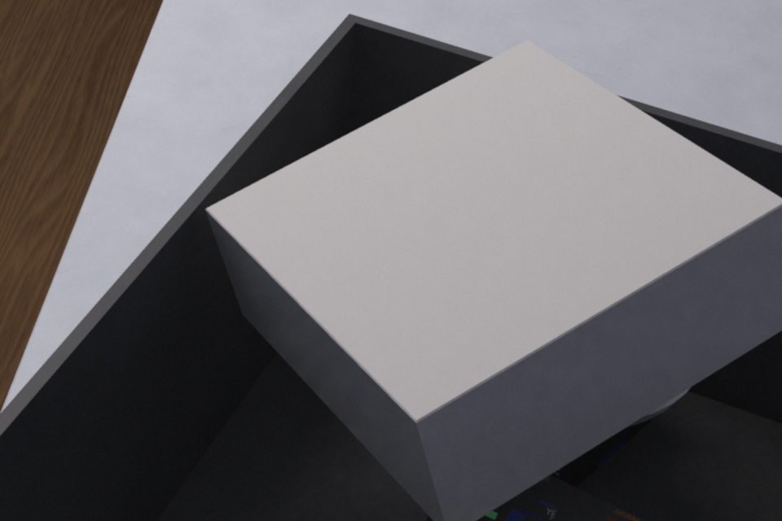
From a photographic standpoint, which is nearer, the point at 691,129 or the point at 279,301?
the point at 279,301

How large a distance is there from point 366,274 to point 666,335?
6.15 inches

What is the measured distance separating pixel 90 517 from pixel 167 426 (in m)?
0.09

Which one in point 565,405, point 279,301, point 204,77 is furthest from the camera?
point 204,77

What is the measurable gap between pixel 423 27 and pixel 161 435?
610mm

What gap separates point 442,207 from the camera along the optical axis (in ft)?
2.89

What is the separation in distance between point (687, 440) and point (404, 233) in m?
0.34

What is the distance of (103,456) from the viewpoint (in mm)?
918

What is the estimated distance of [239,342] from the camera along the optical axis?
1070 mm

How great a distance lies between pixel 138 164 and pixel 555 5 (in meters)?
0.45

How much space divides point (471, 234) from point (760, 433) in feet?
1.21

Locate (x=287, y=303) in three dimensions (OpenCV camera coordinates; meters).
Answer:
(-0.054, 0.023, 0.865)

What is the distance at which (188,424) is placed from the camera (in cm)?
103.0

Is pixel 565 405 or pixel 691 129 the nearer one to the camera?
pixel 565 405

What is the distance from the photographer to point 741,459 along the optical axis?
3.643 feet

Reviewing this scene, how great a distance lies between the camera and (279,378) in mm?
1135

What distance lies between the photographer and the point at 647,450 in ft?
3.64

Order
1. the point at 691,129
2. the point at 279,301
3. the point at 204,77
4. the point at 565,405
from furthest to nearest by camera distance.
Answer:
the point at 204,77 → the point at 691,129 → the point at 279,301 → the point at 565,405

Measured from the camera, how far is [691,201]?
84.1 centimetres

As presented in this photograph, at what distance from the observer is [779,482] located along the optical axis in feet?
3.60

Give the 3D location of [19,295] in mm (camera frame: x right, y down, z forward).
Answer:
(-543, 52, 2404)

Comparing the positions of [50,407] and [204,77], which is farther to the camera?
[204,77]

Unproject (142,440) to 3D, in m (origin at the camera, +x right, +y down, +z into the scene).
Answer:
(-0.146, 0.106, 0.966)
